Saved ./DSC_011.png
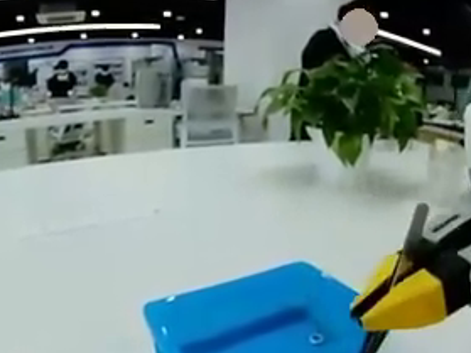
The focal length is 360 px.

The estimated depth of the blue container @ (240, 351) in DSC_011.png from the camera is 11 in.
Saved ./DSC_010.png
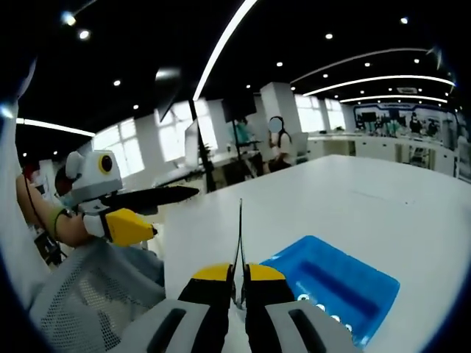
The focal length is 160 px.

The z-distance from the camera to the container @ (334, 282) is 6 in.
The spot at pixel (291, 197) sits 19 in from the camera.
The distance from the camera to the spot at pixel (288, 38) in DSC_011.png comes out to 122 in.
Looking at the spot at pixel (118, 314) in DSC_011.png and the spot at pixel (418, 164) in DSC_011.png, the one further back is the spot at pixel (418, 164) in DSC_011.png.
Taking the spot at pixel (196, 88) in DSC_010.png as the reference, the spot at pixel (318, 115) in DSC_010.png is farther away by 66 in.
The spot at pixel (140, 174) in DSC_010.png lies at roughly 140 in from the camera.
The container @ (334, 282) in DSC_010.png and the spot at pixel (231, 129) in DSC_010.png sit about 79 in from each other.
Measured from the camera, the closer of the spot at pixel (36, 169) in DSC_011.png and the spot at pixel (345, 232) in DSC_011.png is the spot at pixel (345, 232) in DSC_011.png.
